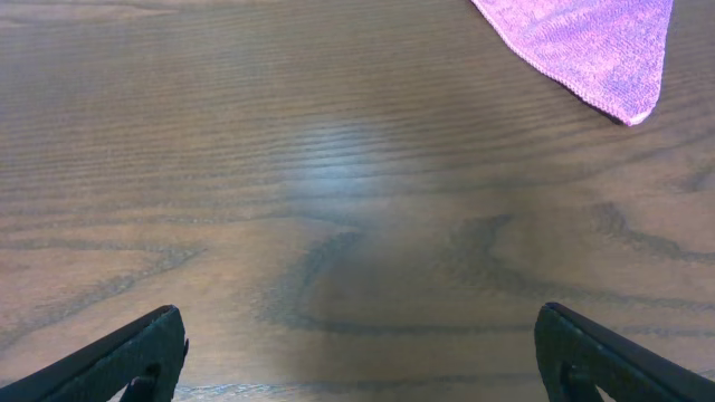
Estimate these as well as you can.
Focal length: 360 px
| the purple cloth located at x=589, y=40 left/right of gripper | right |
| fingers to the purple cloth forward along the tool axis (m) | 0.18 |
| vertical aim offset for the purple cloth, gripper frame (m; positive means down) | -0.07 |
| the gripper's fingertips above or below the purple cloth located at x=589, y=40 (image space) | below |
